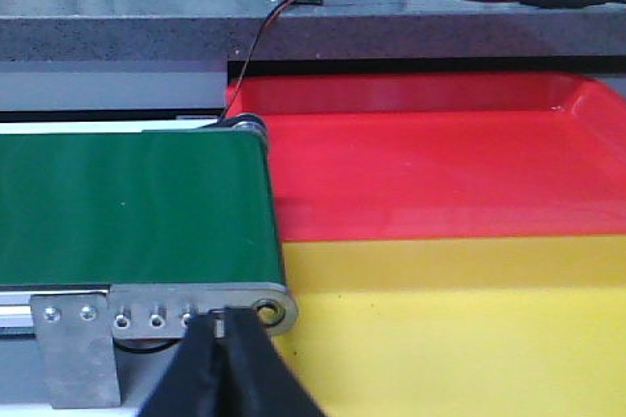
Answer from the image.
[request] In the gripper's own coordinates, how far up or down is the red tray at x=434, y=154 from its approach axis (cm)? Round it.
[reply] The gripper's vertical error to the red tray at x=434, y=154, expressed in its own frame, is 9 cm down.
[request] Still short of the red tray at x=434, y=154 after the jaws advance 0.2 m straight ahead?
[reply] yep
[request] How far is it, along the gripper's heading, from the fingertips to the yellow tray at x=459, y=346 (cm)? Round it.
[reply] It's 19 cm.
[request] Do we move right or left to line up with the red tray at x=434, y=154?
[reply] From what I can see, right.
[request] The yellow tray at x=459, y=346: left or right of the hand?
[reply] Looks like right.
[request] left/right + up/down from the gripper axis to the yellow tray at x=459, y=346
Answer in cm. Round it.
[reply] You'd move 12 cm to the right and 13 cm down.
